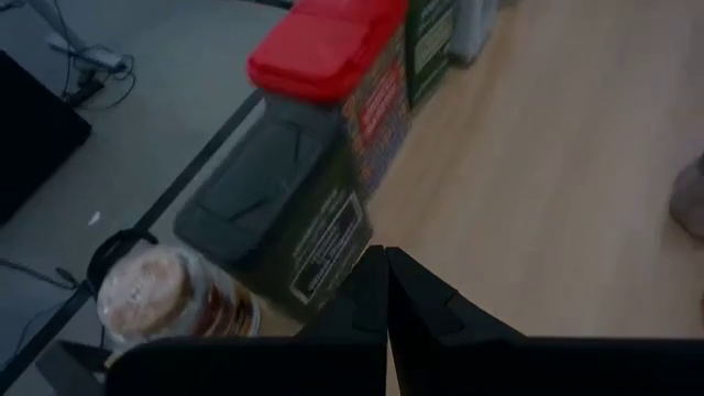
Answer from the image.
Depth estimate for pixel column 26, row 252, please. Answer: 1392 mm
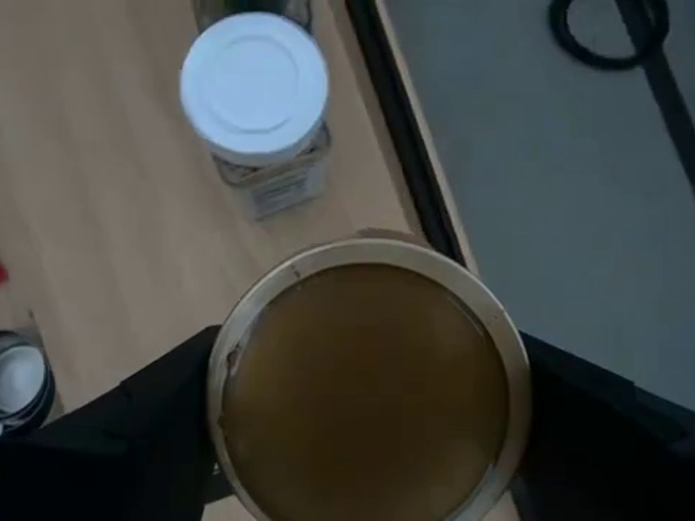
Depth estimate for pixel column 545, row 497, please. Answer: 84 mm
